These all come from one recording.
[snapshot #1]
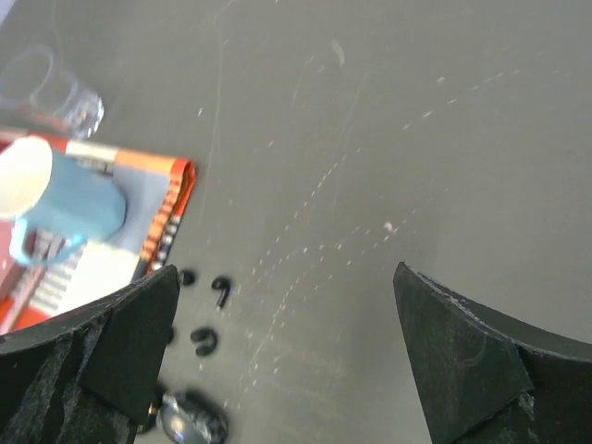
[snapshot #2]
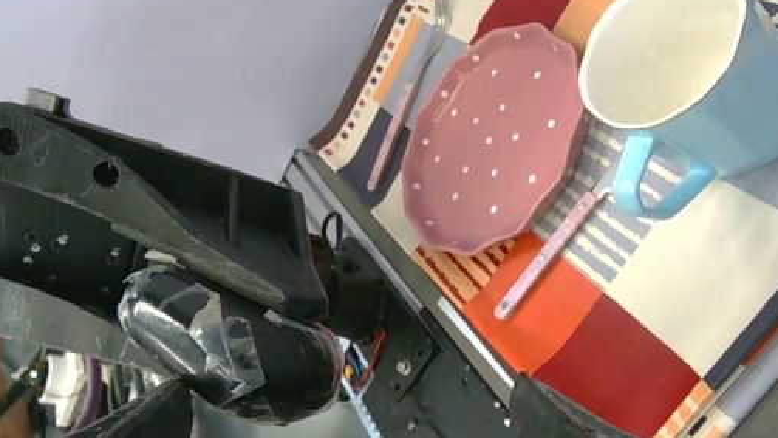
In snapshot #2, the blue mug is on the right.
